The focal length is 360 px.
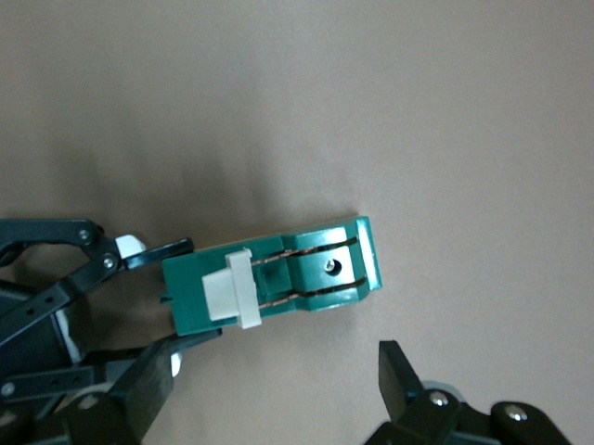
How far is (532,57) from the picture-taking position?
0.24 meters

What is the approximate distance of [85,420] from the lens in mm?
100

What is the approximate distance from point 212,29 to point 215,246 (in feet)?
0.44

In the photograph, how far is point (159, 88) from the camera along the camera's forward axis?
0.722ft

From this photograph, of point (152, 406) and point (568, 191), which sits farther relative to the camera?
point (568, 191)

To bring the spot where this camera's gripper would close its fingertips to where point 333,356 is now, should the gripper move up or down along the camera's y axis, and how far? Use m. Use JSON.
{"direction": "down", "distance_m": 0.027}

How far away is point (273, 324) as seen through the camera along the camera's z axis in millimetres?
230

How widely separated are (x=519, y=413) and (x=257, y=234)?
16.4cm

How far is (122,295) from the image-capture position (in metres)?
0.22

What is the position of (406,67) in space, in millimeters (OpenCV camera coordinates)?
(70, -101, 231)

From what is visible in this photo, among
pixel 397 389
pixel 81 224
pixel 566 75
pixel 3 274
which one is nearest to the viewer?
pixel 397 389

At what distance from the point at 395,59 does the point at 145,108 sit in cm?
16.1

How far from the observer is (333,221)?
0.22 m

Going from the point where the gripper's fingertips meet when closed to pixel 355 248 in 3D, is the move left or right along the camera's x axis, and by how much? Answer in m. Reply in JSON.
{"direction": "right", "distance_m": 0.040}

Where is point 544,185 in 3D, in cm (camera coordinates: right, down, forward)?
(16.5, -2.6, 24.0)

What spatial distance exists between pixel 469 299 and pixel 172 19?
0.26 m

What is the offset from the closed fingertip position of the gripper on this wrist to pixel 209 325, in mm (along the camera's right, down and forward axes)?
(-39, -4, 33)

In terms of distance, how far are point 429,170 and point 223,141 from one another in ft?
0.44

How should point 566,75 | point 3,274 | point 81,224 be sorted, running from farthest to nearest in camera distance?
point 566,75 > point 3,274 > point 81,224

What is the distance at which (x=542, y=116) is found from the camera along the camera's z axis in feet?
0.78

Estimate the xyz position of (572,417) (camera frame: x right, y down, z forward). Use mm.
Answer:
(189, 134, 247)

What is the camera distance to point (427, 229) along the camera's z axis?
9.26 inches

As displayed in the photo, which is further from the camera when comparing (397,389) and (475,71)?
(475,71)

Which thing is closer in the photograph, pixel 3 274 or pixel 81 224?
pixel 81 224

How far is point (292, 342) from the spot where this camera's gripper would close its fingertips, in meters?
0.07

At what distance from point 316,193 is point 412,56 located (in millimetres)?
109

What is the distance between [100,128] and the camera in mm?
218
